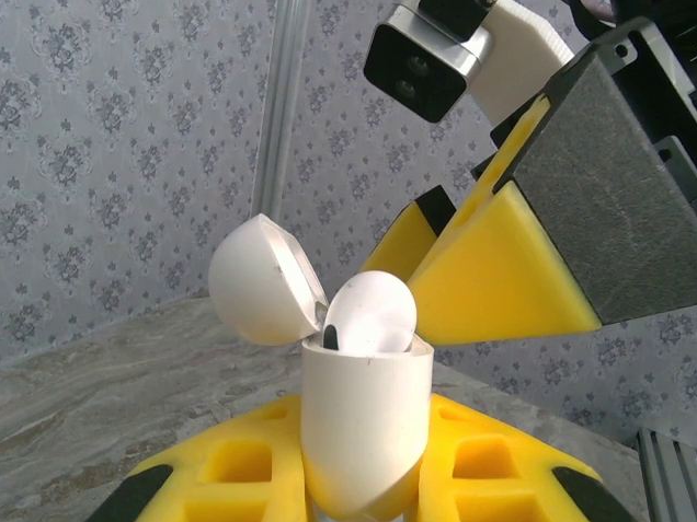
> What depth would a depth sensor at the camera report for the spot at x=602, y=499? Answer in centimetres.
5.7 centimeters
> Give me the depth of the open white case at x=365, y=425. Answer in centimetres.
6.2 centimeters
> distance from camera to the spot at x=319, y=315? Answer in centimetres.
7.9 centimeters
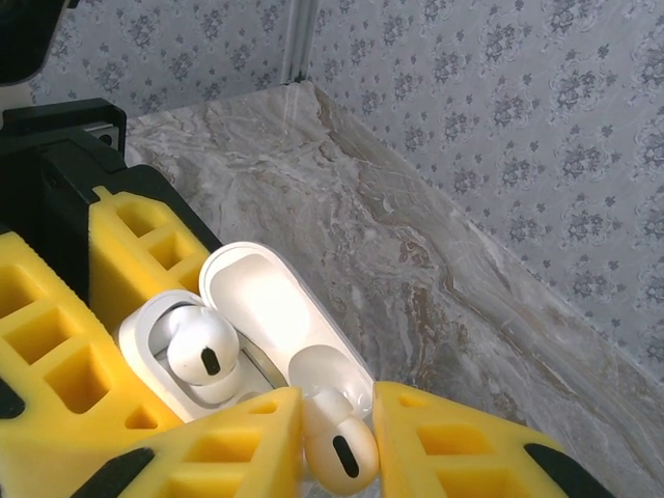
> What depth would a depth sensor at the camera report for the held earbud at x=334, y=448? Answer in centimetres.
8.4 centimeters
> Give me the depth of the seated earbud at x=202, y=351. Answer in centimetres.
8.2 centimeters
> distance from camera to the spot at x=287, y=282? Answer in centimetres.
9.3 centimeters
